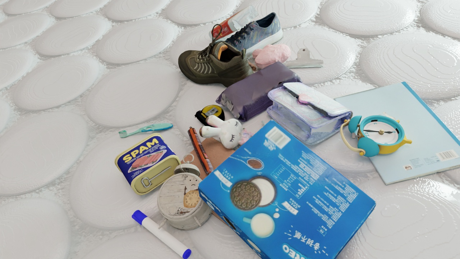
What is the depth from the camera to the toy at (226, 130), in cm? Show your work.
Edges: (206, 118), (249, 139)
Real size across the view: about 10.5 cm
Size in pixels = sqrt((249 - 206)^2 + (139 - 118)^2) = 48 px
Focal length: about 330 px
Depth = focal length * real size / size in pixels = 330 * 10.5 / 48 = 72.2 cm
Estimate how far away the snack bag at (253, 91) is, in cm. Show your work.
Edges: (228, 109), (293, 72)
Real size across the view: about 18.6 cm
Size in pixels = sqrt((293 - 228)^2 + (109 - 72)^2) = 75 px
Depth = focal length * real size / size in pixels = 330 * 18.6 / 75 = 81.8 cm
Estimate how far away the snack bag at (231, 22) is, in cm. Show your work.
Edges: (213, 37), (255, 9)
Real size across the view: about 14.4 cm
Size in pixels = sqrt((255 - 213)^2 + (37 - 9)^2) = 50 px
Depth = focal length * real size / size in pixels = 330 * 14.4 / 50 = 95.0 cm
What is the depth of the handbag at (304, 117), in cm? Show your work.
Edges: (272, 90), (335, 133)
Real size across the view: about 17.2 cm
Size in pixels = sqrt((335 - 272)^2 + (133 - 90)^2) = 76 px
Depth = focal length * real size / size in pixels = 330 * 17.2 / 76 = 74.7 cm
